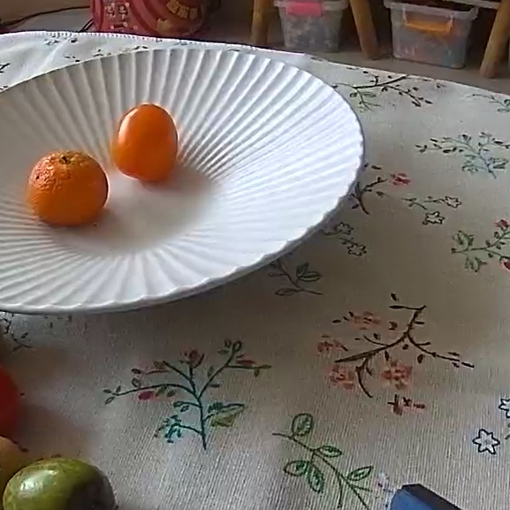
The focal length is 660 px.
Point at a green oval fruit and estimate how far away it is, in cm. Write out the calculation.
Pixel: (60, 503)
Endpoints: (3, 503), (115, 503)
Size in pixels = 115 - 3 = 112 px
True size ≈ 3.3 cm
Distance = focal length × true size / size in pixels = 660 × 3.3 / 112 = 19.4 cm
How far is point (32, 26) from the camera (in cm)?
148.3
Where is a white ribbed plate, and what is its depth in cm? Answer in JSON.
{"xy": [271, 144], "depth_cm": 29.7}
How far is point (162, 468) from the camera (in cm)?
20.9
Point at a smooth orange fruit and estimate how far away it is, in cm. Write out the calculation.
Pixel: (65, 192)
Endpoints: (26, 188), (108, 188)
Size in pixels = 108 - 26 = 82 px
True size ≈ 3.7 cm
Distance = focal length × true size / size in pixels = 660 × 3.7 / 82 = 29.8 cm
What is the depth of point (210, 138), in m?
0.32
